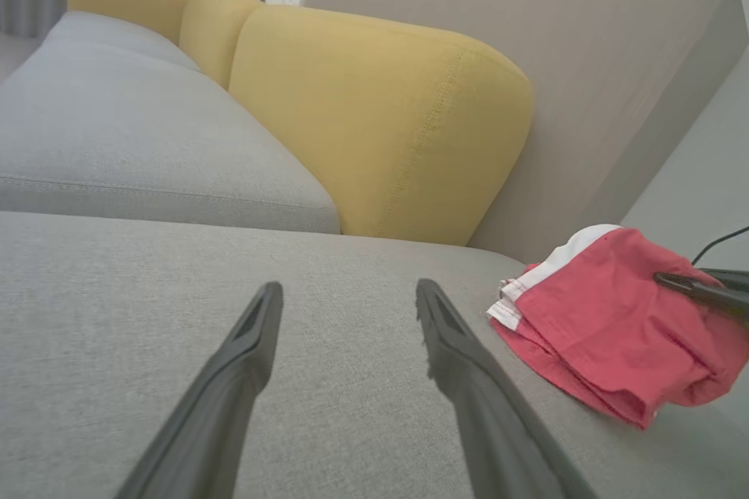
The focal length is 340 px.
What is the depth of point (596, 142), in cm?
63.0
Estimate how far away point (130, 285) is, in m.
0.227
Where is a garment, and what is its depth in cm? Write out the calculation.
Location: (606, 332)
Opposite edges: (576, 398), (671, 250)
Span in the image = sqrt((671 - 576)^2 + (398 - 250)^2) = 176 px
True span ≈ 16.0 cm
Distance = focal length * true span / span in the image = 340 * 16.0 / 176 = 30.9 cm
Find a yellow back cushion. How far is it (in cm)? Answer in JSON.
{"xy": [382, 115], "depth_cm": 62.2}
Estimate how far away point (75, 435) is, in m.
0.142
